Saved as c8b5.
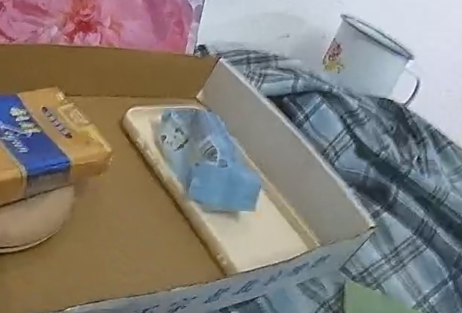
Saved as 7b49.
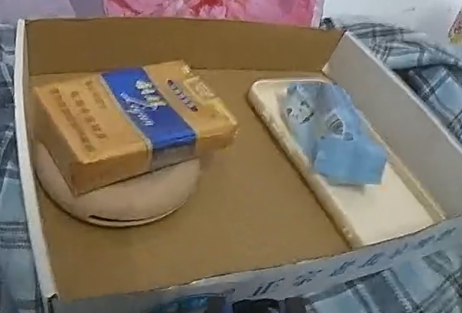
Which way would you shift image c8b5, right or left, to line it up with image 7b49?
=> right
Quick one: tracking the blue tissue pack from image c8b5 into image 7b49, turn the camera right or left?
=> right
